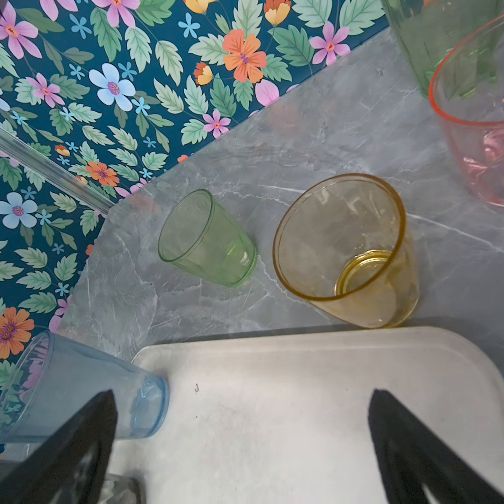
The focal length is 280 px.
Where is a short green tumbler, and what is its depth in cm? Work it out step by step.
Pixel: (203, 242)
Edge pixels: (195, 275), (225, 210)
Span in pixels = sqrt((225 - 195)^2 + (275 - 210)^2) = 72 px
True span: about 7.1 cm
Depth = focal length * true span / span in pixels = 280 * 7.1 / 72 = 27.6 cm
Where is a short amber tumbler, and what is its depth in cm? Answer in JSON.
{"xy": [343, 254], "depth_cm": 24.2}
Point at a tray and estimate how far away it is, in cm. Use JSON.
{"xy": [262, 436], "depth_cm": 23.3}
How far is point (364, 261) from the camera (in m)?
0.244
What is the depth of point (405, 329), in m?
0.195
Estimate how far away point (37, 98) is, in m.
0.607
